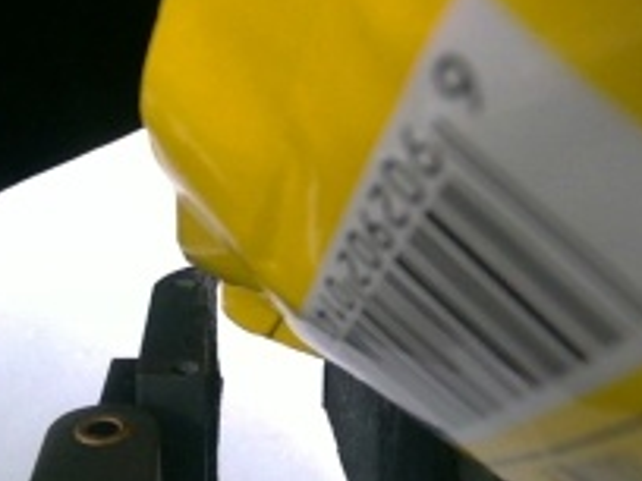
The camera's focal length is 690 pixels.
What's the camera depth reading for pixel (171, 290) (millimeters)? A rough figure will do. Answer in a sentence.
In this image, the depth of pixel (171, 290) is roughly 125 millimeters.

Distance of pixel (464, 432) from camera < 38 millimeters? Answer yes or no.
no

what depth is pixel (407, 290) at
[millimeters] A rough figure will do. Answer in a sentence.
The camera sees pixel (407, 290) at a depth of 71 millimeters.

